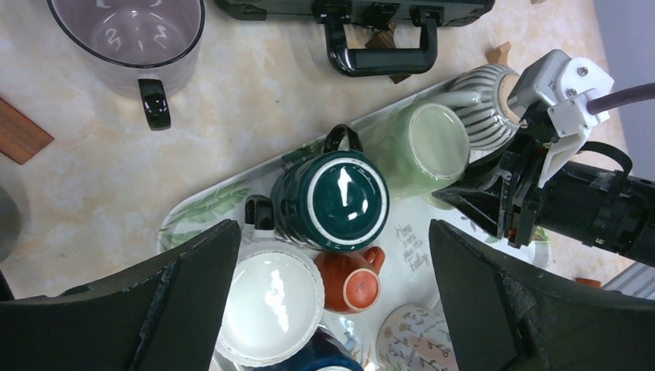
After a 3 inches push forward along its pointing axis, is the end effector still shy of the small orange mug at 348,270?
No
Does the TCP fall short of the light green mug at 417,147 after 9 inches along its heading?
No
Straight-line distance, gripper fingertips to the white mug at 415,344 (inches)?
About 9.1 inches
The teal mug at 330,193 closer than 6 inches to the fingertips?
Yes
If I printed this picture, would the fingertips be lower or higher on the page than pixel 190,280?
Higher
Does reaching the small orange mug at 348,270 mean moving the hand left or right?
Right
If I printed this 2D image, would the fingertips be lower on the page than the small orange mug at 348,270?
No
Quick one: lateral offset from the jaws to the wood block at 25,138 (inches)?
Left 9.1 inches
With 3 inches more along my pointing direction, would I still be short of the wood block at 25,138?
Yes
